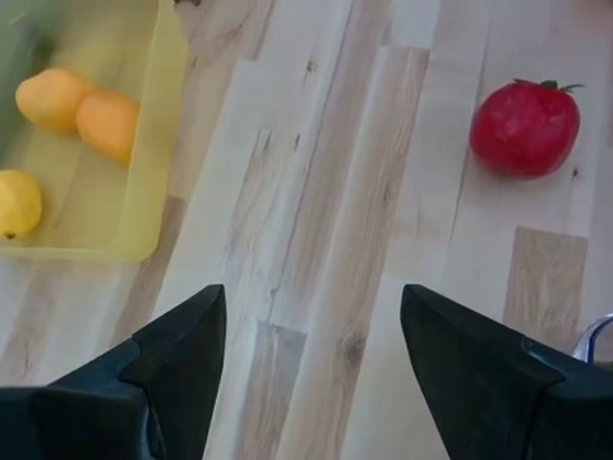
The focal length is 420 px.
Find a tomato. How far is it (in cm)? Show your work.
Location: (525, 123)
Endpoints: (524, 81), (524, 178)
Size in pixels = 178 - 81 = 97 px
Actual size ≈ 6.3 cm
Distance from the camera = focal length × actual size / size in pixels = 420 × 6.3 / 97 = 27.3 cm
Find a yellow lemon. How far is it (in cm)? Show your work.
Location: (9, 199)
Endpoints: (9, 170), (9, 239)
Size in pixels = 239 - 170 = 69 px
Actual size ≈ 6.3 cm
Distance from the camera = focal length × actual size / size in pixels = 420 × 6.3 / 69 = 38.3 cm
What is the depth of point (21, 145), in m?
0.42
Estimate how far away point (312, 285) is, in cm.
32.6
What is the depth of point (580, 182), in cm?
30.1
